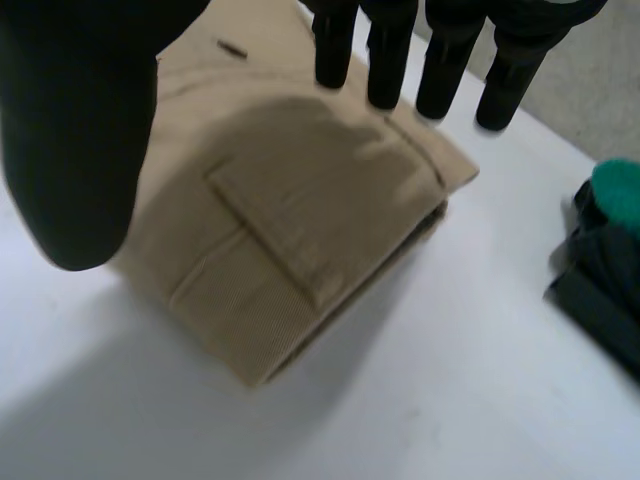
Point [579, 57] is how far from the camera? Point [579, 57] sits about 0.534 meters away.
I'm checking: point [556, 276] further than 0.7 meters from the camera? No
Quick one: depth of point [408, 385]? About 0.164 meters.
